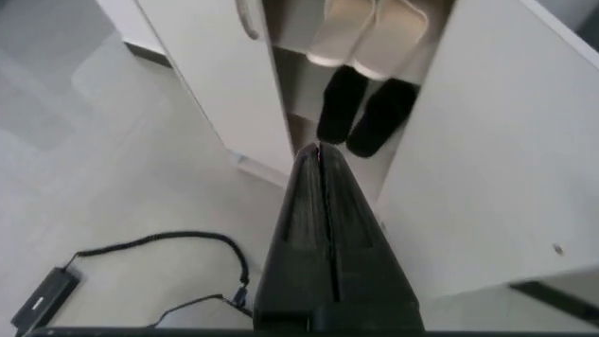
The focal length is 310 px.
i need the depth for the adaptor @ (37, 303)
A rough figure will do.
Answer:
42 in
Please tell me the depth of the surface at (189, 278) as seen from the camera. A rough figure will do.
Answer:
43 in
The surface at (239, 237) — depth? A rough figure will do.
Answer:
45 in
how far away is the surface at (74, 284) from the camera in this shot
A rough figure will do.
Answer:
44 in
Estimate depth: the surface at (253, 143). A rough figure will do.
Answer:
38 in
